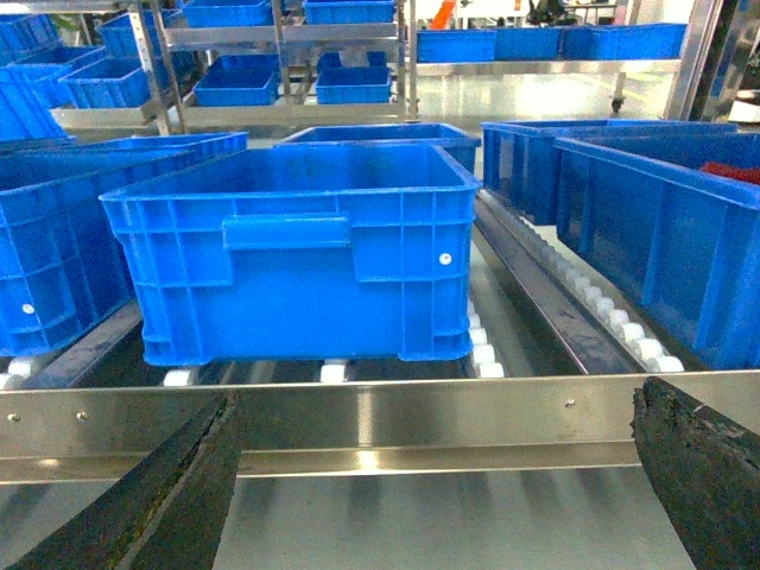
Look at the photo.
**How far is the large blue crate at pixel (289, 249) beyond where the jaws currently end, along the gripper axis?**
About 11.3in, forward only.

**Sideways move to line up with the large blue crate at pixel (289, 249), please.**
Should be 3.7in left.

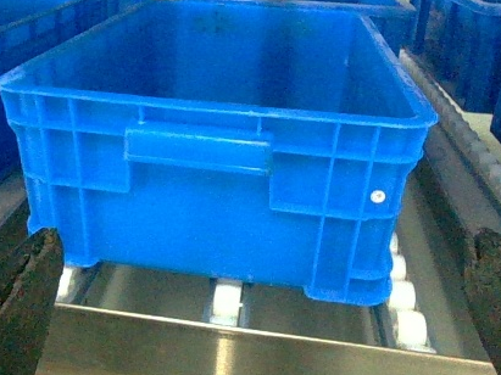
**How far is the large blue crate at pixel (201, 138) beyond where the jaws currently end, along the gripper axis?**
About 8.3in, forward only.

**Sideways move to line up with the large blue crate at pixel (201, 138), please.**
Should be 0.8in left.

